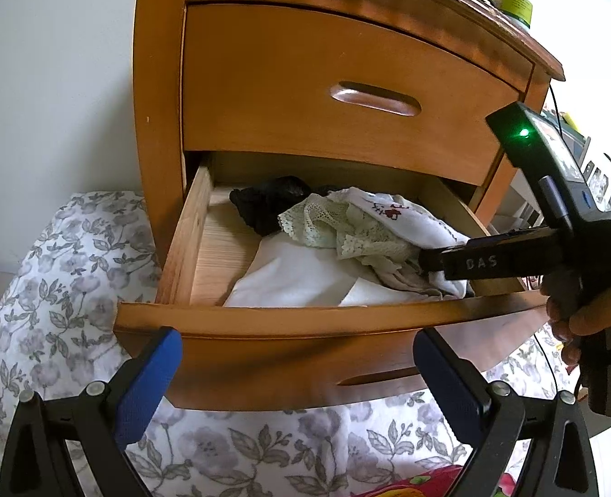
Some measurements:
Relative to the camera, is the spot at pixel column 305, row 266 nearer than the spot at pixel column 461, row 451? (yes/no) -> yes
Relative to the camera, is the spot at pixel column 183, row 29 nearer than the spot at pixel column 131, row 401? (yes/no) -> no
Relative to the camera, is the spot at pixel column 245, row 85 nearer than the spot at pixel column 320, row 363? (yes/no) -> no
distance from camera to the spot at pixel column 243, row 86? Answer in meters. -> 0.214 m
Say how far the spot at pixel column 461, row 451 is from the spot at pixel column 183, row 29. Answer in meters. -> 0.644 m
